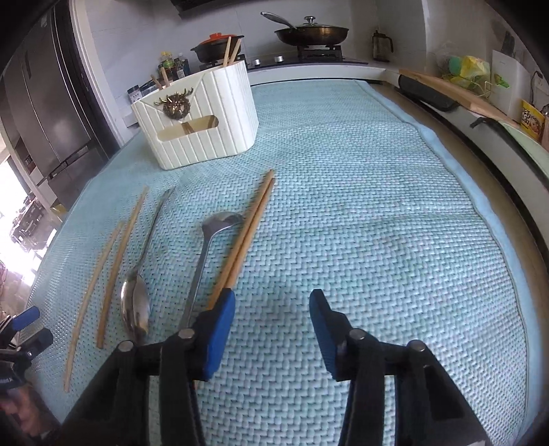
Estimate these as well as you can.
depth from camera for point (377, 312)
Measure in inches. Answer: 4.7in, roughly.
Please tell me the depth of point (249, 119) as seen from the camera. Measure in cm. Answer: Its depth is about 26.0cm.
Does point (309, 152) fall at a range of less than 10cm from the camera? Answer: No.
